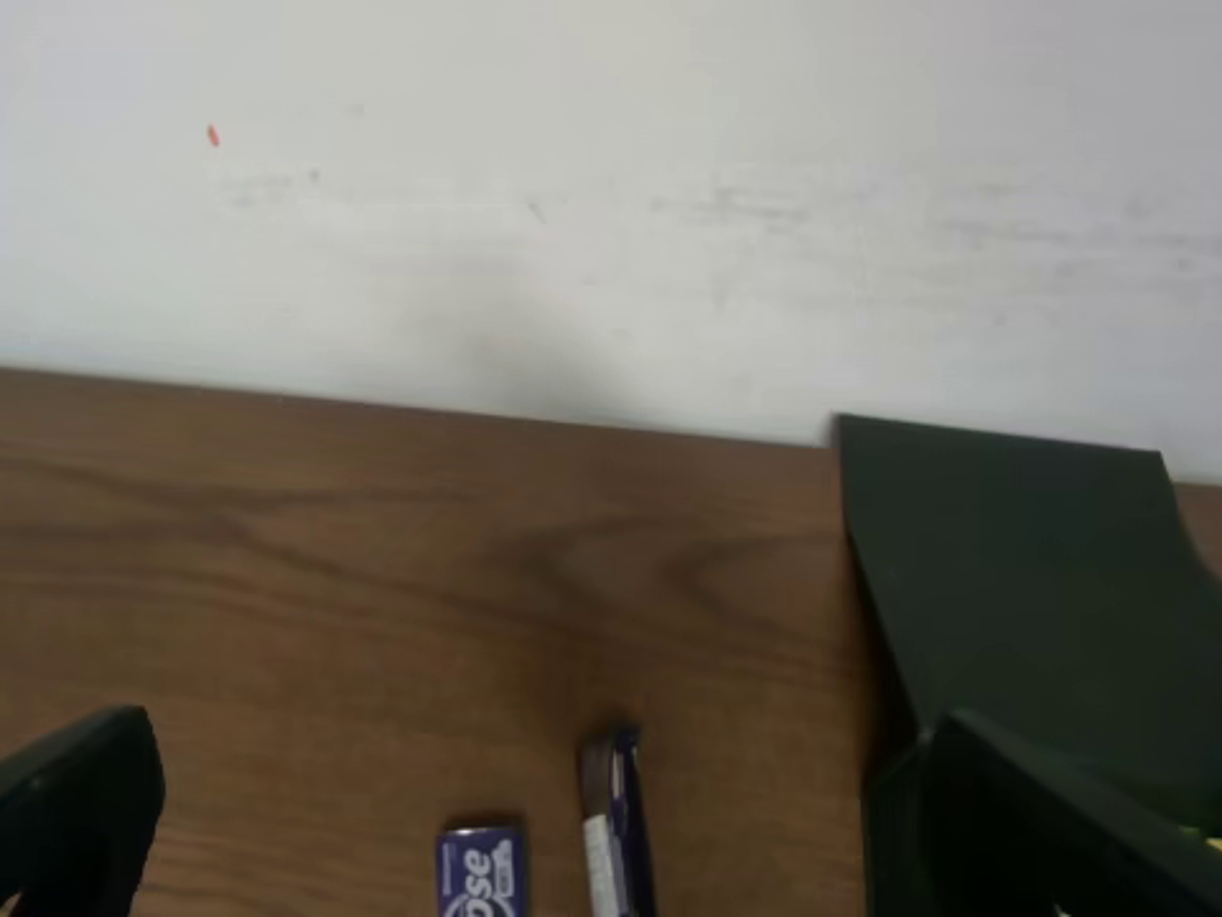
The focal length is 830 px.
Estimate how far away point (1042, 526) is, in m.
0.480
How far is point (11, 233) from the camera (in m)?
0.516
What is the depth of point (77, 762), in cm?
8.0
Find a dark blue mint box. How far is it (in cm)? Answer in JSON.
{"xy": [479, 852], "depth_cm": 36.3}
